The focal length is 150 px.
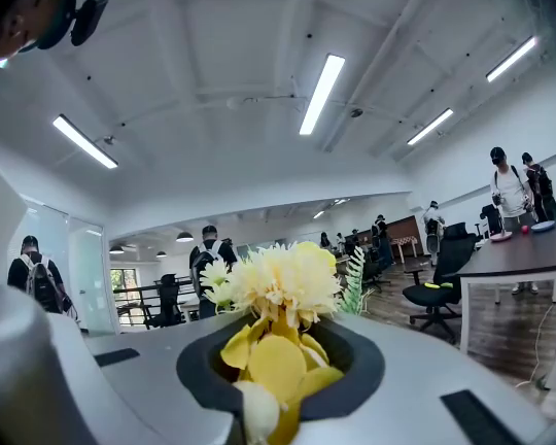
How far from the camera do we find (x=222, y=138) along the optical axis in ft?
10.735

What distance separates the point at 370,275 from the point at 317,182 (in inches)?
97.39

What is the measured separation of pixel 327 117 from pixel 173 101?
3.072 m

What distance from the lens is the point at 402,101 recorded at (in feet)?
7.635

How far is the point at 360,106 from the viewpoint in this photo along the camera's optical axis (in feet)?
8.295

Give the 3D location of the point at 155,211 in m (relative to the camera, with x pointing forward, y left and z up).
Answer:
(2.994, 2.709, 0.258)

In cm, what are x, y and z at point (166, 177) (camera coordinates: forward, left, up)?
(319.6, 262.4, 106.7)

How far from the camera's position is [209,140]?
322.1cm

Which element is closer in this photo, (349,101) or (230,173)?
(349,101)

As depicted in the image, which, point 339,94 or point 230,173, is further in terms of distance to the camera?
point 230,173

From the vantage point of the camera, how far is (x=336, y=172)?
3942 millimetres

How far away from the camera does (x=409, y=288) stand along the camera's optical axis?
4.432 feet

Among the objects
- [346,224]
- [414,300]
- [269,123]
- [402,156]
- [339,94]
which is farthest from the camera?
[346,224]

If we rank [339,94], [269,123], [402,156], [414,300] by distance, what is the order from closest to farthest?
1. [414,300]
2. [339,94]
3. [269,123]
4. [402,156]

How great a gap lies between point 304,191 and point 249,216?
3.037 m

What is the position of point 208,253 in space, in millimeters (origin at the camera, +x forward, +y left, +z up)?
(1469, 692, -308)

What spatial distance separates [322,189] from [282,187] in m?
1.017

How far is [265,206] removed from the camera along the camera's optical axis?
341.5 cm

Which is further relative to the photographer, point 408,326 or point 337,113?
point 337,113

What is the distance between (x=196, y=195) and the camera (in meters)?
3.227

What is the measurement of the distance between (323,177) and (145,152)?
4346 mm

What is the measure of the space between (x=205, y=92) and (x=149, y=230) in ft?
9.908

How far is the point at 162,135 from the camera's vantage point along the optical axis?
8.608 feet
